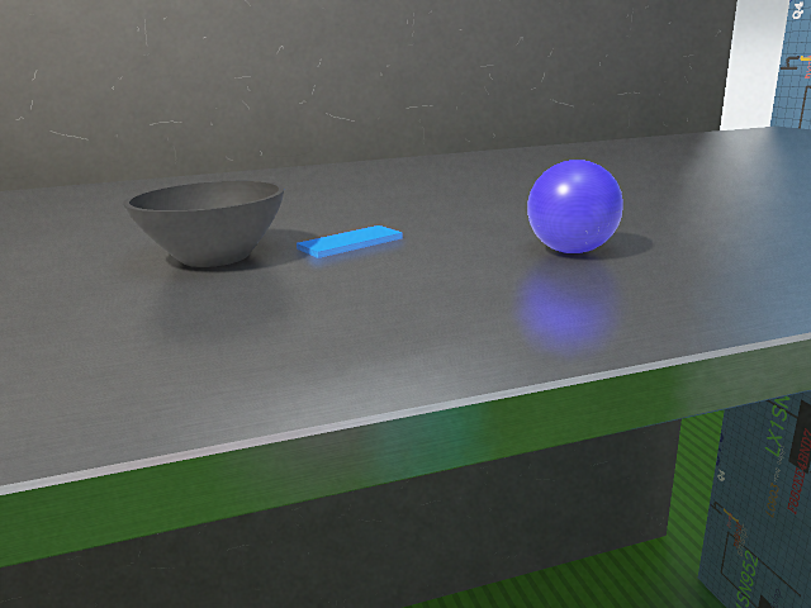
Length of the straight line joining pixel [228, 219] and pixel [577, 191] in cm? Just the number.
20.2
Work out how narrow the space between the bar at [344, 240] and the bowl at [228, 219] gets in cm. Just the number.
2.1
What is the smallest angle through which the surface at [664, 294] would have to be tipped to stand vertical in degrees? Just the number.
90
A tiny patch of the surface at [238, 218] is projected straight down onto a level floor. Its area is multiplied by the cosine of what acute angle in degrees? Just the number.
66
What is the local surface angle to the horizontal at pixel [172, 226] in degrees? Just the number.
64
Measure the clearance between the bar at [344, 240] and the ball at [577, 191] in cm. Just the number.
9.1
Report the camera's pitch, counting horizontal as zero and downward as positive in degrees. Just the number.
21
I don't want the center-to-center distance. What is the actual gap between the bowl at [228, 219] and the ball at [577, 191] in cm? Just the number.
15.4
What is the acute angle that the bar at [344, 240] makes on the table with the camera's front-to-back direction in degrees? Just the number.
54
